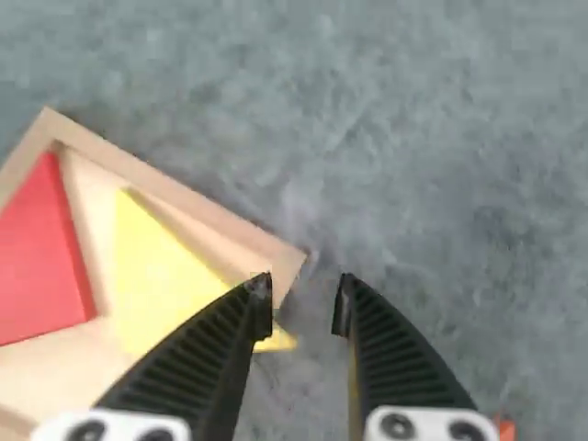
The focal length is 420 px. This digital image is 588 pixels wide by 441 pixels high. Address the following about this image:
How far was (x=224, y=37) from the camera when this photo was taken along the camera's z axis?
0.187 metres

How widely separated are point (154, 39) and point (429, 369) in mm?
170

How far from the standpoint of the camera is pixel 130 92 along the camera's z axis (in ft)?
0.591

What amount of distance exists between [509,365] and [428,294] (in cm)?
5.2

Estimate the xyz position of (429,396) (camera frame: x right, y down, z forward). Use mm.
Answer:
(27, 35, 82)

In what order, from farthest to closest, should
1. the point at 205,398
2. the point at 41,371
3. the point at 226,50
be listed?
the point at 226,50 → the point at 41,371 → the point at 205,398

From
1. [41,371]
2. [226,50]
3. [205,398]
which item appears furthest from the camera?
[226,50]

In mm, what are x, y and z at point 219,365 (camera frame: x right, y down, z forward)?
(-15, 33, 91)

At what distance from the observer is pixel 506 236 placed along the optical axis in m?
0.200

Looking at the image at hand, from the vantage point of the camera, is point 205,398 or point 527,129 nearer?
point 205,398

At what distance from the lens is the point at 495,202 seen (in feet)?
0.656

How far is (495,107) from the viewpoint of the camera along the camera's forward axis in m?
0.201

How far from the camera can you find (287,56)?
0.189 metres

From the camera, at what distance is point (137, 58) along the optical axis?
0.596ft

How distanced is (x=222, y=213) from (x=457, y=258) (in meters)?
0.111

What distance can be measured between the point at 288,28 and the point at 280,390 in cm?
16.2

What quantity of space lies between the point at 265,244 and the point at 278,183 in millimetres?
29

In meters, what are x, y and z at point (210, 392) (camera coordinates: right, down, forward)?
(-0.016, 0.035, 0.083)

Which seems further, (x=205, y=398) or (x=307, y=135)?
(x=307, y=135)

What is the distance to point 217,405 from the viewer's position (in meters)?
0.082

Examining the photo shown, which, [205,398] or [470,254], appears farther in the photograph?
[470,254]

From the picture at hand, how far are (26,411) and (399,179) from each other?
0.181m

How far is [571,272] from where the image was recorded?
0.204 metres
